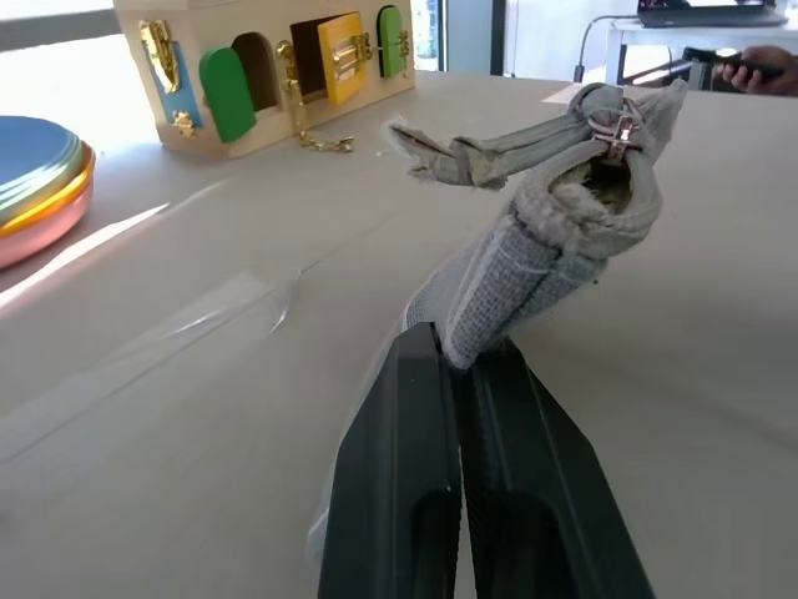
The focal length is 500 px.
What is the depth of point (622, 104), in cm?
8.6
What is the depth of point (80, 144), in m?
0.341
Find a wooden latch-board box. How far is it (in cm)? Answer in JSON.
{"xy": [268, 64], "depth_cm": 45.0}
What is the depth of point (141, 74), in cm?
46.7
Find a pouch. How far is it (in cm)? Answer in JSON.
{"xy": [550, 237], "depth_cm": 6.2}
